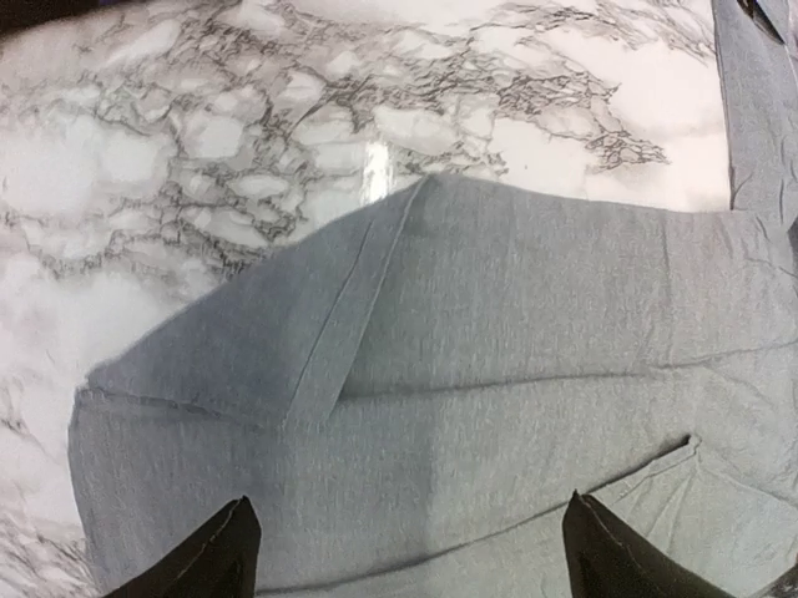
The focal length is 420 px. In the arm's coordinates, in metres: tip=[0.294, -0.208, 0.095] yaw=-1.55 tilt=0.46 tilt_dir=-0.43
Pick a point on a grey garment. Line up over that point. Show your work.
Grey garment: pixel (475, 351)
Where the gripper would land: (368, 425)
Error right in the picture ≈ 0.051 m
Error up in the picture ≈ 0.030 m
Picture right, in the arm's axes = (cos(yaw), sin(yaw)) = (cos(-1.55), sin(-1.55)) = (0.021, -1.000)
Picture up, in the arm's axes = (-sin(yaw), cos(yaw)) = (1.000, 0.021)
Move = error right × picture right + error up × picture up = 0.051 × (0.021, -1.000) + 0.030 × (1.000, 0.021) = (0.031, -0.050) m
Target = tip + move = (0.294, -0.208) + (0.031, -0.050) = (0.325, -0.258) m
Distance to move = √(0.031² + (-0.050)²) = 0.059 m
Lined up already (within 0.02 m)? 0.059 ≥ 0.02, so no
